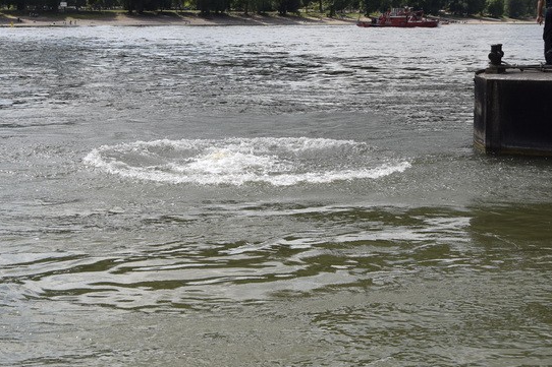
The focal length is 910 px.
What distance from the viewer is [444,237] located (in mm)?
11823

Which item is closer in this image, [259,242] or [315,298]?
[315,298]

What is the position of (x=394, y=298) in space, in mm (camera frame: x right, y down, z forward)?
(1183, 1146, 9261)

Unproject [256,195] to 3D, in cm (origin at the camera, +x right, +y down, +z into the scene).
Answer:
(-31, 19, 1439)

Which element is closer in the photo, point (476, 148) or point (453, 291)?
point (453, 291)

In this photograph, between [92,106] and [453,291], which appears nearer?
[453,291]

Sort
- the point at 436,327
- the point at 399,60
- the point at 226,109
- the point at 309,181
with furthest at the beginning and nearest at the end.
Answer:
the point at 399,60 → the point at 226,109 → the point at 309,181 → the point at 436,327

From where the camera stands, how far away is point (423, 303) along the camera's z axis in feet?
29.9

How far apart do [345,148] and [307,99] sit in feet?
36.8

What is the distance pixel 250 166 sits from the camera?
17.0m

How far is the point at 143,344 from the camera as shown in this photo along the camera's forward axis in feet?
26.2

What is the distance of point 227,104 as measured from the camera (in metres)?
28.5

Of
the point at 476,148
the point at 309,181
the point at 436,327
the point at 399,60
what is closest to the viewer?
the point at 436,327

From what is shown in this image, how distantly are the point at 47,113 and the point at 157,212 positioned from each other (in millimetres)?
13711

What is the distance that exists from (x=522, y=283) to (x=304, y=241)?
9.19 ft

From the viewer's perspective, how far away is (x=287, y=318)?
8663mm

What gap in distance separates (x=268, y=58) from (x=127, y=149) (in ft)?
126

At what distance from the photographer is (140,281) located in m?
9.79

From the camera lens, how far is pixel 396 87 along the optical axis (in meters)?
35.1

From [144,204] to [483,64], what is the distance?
4247cm

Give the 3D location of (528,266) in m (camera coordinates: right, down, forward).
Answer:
(2.84, 0.94, 10.50)

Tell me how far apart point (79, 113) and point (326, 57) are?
118 ft

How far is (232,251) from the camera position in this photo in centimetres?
1100
